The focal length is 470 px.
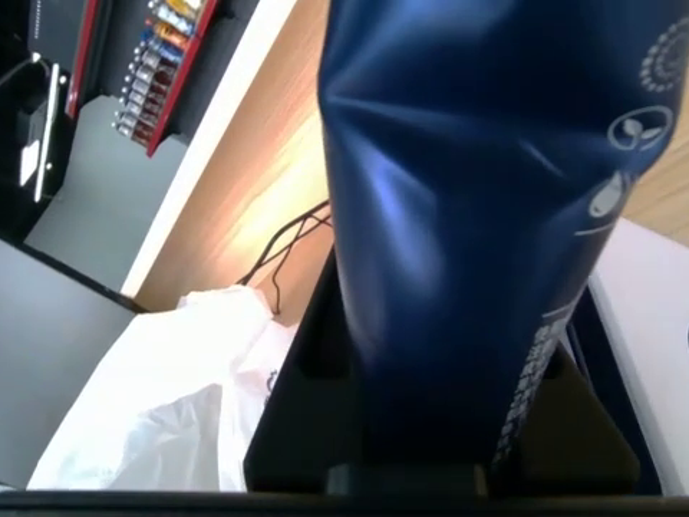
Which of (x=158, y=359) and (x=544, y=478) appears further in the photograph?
(x=158, y=359)

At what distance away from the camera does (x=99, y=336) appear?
0.71m

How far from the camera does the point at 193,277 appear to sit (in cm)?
80.6

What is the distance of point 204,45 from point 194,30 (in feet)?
0.53

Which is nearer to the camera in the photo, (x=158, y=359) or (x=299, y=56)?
(x=158, y=359)

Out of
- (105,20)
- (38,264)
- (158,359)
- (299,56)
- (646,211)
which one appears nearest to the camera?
(646,211)

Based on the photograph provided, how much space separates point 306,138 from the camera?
539 millimetres

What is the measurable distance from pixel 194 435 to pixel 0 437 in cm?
65.9

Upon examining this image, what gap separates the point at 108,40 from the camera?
77.85 inches

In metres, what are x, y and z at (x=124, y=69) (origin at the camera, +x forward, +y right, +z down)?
(2.073, -0.926, -0.801)

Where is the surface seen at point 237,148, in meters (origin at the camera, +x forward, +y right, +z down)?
(0.570, -0.124, -0.130)

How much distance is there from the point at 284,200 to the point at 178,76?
1.62m

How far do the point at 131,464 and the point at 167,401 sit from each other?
55 millimetres

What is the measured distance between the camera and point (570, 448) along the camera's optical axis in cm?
6.7

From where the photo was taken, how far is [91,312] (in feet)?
2.24

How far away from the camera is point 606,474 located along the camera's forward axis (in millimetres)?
64

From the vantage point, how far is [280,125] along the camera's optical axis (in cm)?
52.9

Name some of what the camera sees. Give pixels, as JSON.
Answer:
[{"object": "blue tube", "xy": [497, 185]}]
